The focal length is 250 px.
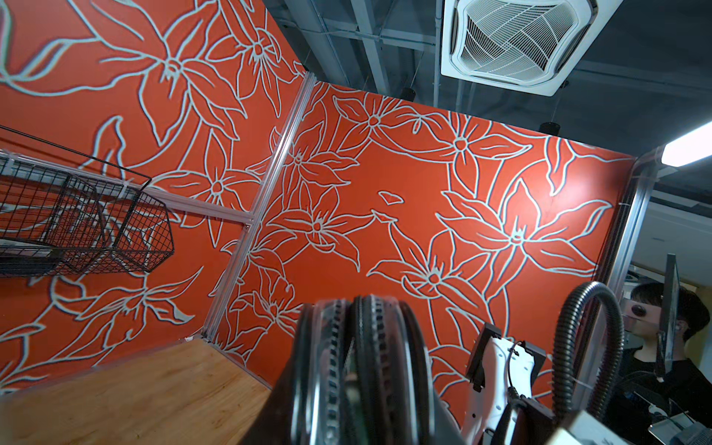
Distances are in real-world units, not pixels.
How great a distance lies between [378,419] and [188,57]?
2.427 ft

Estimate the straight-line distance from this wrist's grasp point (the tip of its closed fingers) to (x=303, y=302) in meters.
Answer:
0.79

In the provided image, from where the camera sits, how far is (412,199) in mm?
786

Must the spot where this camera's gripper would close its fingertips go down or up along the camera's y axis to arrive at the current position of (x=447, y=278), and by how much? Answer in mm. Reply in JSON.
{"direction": "down", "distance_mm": 121}

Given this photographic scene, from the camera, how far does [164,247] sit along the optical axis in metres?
0.65

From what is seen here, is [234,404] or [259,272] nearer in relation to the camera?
[234,404]

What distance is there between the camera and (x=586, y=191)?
2.188ft

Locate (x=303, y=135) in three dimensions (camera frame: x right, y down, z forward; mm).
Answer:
(-213, -278, 933)

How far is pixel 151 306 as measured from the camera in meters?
0.67

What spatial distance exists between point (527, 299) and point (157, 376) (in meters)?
0.95

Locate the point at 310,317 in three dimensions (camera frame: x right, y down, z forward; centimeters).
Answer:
(-1.6, 3.0, 7.9)

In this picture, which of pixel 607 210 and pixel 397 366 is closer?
pixel 397 366

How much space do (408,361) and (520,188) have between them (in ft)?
2.58

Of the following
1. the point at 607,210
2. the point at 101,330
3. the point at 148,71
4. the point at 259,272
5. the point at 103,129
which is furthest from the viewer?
the point at 259,272

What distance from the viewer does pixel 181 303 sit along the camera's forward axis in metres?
0.76

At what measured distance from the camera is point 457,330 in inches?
27.35

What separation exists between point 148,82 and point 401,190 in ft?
2.17

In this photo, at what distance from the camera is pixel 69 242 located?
0.47 meters

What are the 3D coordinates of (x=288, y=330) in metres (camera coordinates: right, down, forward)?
(-0.238, 0.358, 0.824)

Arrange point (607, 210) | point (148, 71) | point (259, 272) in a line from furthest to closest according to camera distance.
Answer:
point (259, 272) → point (607, 210) → point (148, 71)

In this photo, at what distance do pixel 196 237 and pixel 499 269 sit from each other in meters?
0.87

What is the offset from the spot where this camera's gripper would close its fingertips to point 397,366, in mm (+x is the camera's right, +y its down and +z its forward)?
(10, -13, -29)

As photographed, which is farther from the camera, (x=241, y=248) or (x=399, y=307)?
(x=241, y=248)

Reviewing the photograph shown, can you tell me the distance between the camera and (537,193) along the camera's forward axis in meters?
0.70

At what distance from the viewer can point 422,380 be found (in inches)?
2.58

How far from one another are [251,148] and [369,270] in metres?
0.53

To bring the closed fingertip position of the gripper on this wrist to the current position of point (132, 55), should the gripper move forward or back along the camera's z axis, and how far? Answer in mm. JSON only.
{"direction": "forward", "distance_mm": 378}
